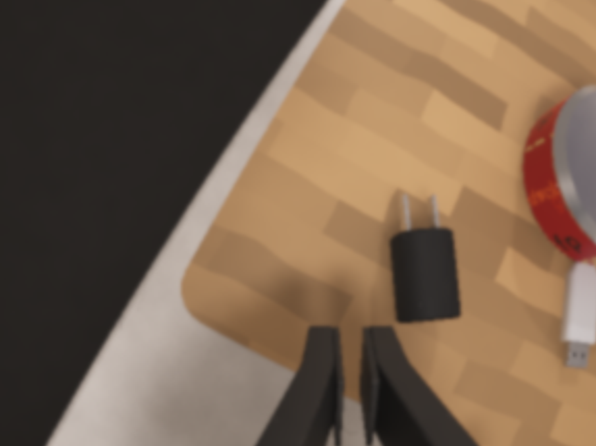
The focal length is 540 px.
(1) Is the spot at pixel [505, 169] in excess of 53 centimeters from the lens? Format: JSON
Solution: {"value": false}
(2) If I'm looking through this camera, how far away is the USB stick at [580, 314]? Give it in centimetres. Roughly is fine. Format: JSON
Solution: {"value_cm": 23}
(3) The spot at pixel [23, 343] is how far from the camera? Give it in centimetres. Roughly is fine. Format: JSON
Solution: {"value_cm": 81}
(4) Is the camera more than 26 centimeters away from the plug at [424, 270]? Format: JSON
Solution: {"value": false}
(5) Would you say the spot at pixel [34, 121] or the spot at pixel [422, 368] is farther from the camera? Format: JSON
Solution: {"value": "spot at pixel [34, 121]"}
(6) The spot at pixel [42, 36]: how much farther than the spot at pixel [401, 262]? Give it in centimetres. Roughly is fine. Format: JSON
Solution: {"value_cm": 71}
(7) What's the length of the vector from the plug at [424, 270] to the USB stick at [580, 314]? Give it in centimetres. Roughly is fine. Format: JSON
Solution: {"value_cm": 9}
